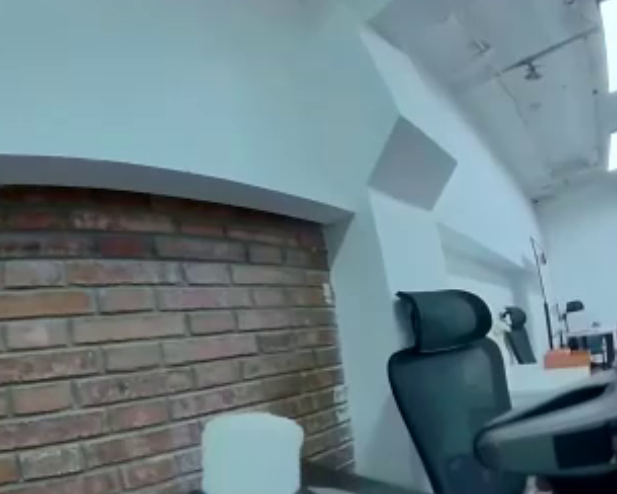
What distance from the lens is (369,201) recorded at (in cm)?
87.3

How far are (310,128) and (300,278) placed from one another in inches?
16.60

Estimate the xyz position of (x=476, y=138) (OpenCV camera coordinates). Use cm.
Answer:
(122.5, -82.3, 224.0)

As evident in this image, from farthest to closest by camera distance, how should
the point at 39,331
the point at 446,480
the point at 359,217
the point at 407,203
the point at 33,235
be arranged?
1. the point at 407,203
2. the point at 359,217
3. the point at 446,480
4. the point at 33,235
5. the point at 39,331

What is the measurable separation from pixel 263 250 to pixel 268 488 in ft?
2.411

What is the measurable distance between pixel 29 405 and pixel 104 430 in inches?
5.66

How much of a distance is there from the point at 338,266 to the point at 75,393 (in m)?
0.752

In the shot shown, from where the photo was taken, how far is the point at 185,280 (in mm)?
621

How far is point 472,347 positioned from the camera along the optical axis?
79.2 centimetres

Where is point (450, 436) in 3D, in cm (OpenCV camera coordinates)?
(34.6, 40.4, 60.0)

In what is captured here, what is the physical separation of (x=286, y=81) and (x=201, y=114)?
1.195 ft

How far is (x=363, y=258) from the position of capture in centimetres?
86.8

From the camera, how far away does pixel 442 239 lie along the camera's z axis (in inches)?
53.73

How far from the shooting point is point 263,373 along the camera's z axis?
671 millimetres

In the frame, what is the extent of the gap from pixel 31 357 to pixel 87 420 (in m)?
0.155

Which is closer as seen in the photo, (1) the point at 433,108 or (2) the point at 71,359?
(2) the point at 71,359

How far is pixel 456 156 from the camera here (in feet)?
3.397

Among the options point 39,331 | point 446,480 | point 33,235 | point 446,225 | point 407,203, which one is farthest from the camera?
point 446,225

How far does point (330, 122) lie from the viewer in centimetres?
97.9

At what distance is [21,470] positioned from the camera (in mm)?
265

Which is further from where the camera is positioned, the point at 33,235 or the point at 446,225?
the point at 446,225

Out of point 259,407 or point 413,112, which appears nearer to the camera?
point 259,407

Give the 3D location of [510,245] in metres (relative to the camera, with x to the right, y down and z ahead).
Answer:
(1.334, -0.066, 1.964)
